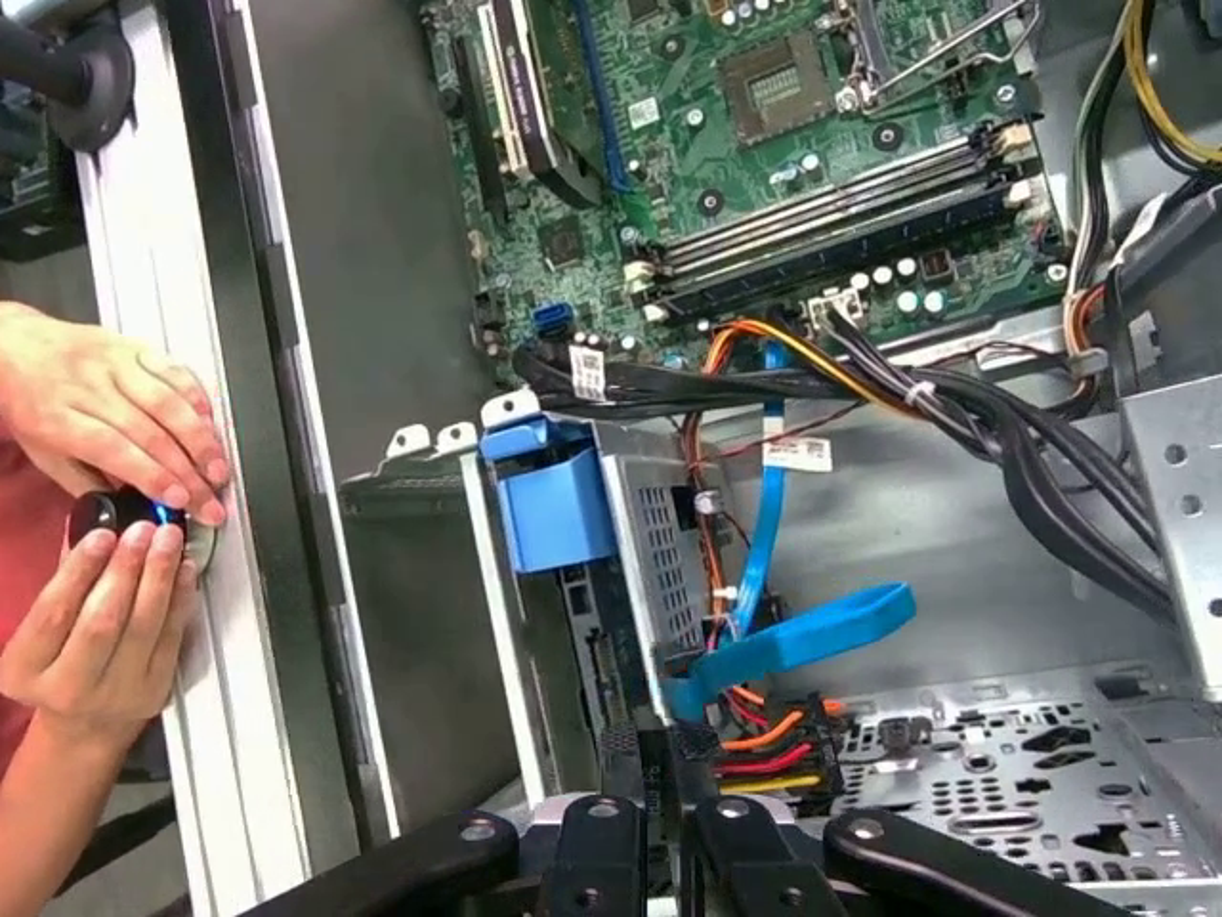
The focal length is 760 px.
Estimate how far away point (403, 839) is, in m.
0.103
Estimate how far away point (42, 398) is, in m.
0.434
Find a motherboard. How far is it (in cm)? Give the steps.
Pixel: (680, 167)
Endpoints: (460, 193), (1035, 144)
Span in pixels = sqrt((1035 - 460)^2 + (193 - 144)^2) = 577 px
Real span ≈ 25.3 cm
Depth = focal length * real span / span in pixels = 760 * 25.3 / 577 = 33.3 cm
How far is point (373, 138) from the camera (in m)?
0.305
